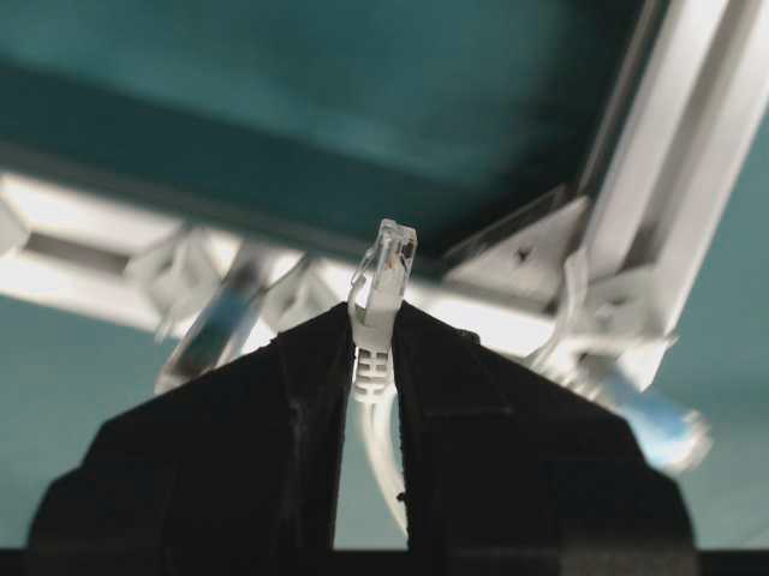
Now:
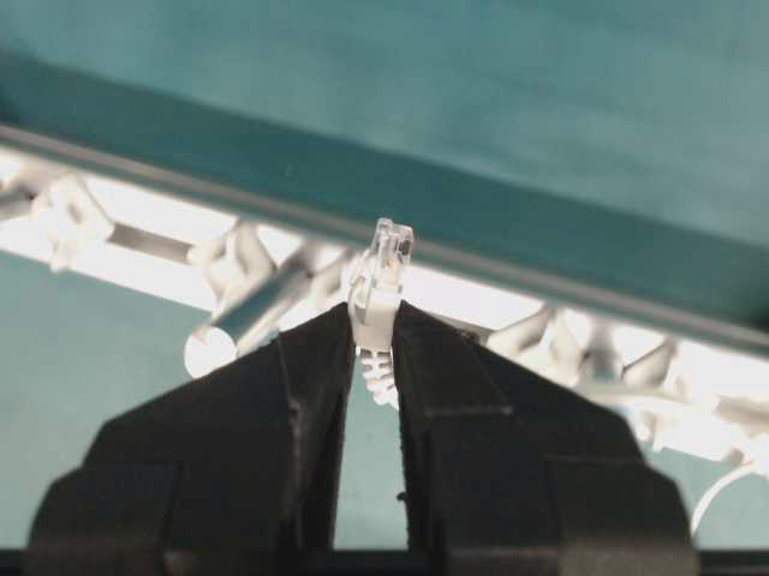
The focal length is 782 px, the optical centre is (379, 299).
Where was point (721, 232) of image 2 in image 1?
[370, 161]
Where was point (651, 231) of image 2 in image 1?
[307, 160]
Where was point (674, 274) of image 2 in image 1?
[331, 202]
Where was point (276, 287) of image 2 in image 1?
moved
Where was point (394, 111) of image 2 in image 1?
[44, 34]
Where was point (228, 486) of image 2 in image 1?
on the gripper
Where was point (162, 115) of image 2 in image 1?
out of view
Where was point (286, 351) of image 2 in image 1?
on the gripper
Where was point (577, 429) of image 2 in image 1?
on the gripper
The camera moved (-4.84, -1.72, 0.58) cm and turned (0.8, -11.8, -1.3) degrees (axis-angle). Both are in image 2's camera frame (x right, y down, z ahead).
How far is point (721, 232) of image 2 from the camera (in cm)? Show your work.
Same point in image 1: (370, 161)
Lens distortion: small
With the camera's turn undone = (370, 161) rotated by (-0.8, 11.8, 1.3) degrees = (536, 171)
Parallax in x = 536 - 721 = -185 px
Pixels from centre = 536 - 379 = 157 px
Depth = (focal length · move right - pixels from centre · move ahead) / parallax = (782 · (-4.84) - 157 · 0.58) / (-185) = (-3784.88 - 91.06) / (-185) = -3875.94 / (-185) = 21.0 cm
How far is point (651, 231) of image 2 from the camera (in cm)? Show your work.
Same point in image 1: (307, 160)
Lens distortion: small
With the camera's turn undone = (307, 160) rotated by (-0.8, 11.8, 1.3) degrees = (472, 171)
Parallax in x = 472 - 651 = -179 px
Pixels from centre = 472 - 379 = 93 px
Depth = (focal length · move right - pixels from centre · move ahead) / parallax = (782 · (-4.84) - 93 · 0.58) / (-179) = (-3784.88 - 53.94) / (-179) = -3838.82 / (-179) = 21.4 cm
